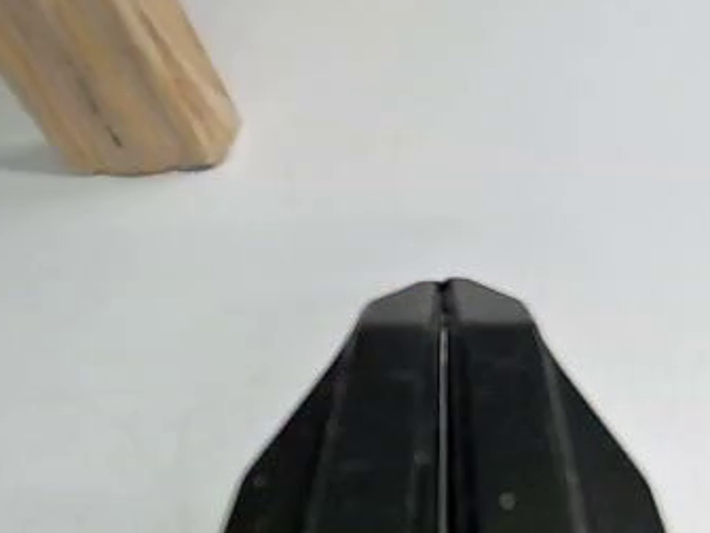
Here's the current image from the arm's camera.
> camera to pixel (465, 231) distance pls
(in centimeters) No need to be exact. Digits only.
13
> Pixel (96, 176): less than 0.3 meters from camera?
yes
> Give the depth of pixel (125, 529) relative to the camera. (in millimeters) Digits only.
104
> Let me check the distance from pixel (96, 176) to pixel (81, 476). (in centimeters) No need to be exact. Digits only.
8
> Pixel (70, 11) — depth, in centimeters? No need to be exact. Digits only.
15
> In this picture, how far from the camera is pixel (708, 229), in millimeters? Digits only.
113
